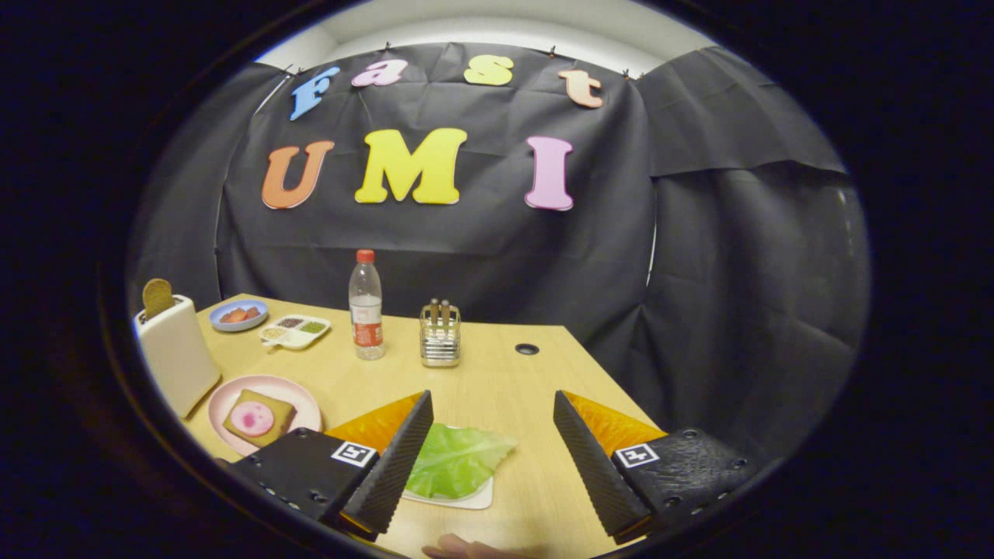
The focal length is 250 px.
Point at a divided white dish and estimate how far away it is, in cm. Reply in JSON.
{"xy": [295, 331], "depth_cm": 42.2}
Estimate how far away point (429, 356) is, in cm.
43.3
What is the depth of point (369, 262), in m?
0.40
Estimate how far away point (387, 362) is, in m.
0.42
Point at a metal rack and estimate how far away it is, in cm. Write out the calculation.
Location: (440, 335)
Edge pixels: (420, 333), (460, 333)
Size in the image = 460 - 420 = 40 px
Physical size ~ 7.5 cm
Distance from the camera = focal length * physical size / size in the image = 250 * 7.5 / 40 = 46.9 cm
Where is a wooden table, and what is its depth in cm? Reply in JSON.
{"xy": [497, 388], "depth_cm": 39.3}
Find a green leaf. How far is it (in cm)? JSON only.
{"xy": [454, 460], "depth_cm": 20.5}
